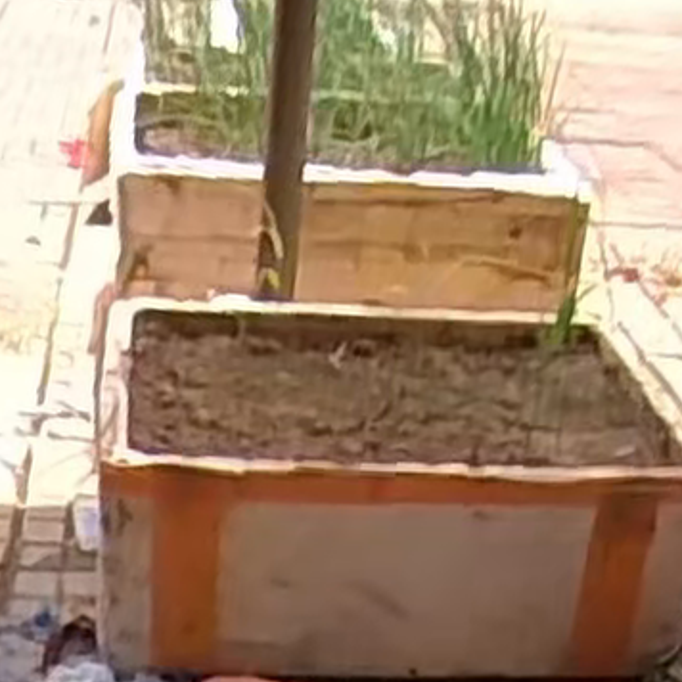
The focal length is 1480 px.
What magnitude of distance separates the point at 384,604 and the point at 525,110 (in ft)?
2.642

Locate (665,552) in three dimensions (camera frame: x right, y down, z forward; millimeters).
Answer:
(281, 183, 1274)

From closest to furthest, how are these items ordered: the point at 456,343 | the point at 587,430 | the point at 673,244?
the point at 587,430, the point at 456,343, the point at 673,244

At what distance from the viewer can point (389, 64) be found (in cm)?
234.0

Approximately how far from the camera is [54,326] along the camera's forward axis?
82.82 inches

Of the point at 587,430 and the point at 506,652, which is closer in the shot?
the point at 506,652

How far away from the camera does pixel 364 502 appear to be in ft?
4.147

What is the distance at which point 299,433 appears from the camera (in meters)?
1.400

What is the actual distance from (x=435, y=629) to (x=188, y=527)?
0.244 m

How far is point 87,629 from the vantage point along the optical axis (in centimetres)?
134.1

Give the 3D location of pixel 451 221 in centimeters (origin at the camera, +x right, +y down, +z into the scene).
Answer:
(13.1, -14.2, 178.3)

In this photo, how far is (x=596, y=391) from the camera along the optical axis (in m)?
1.515

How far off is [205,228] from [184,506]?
62.8 cm

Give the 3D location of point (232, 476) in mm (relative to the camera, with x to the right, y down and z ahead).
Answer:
(-90, 113, 1236)

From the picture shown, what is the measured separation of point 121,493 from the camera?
120.0 centimetres

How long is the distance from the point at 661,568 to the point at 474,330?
0.407 meters

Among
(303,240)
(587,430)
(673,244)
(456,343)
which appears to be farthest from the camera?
(673,244)

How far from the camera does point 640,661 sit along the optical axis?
1.294 meters

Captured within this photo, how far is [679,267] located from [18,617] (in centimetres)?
142.8

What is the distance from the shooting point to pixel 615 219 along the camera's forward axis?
2.686m

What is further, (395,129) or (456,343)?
(395,129)

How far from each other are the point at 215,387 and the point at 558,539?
36.4 cm

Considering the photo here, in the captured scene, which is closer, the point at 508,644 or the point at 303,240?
the point at 508,644
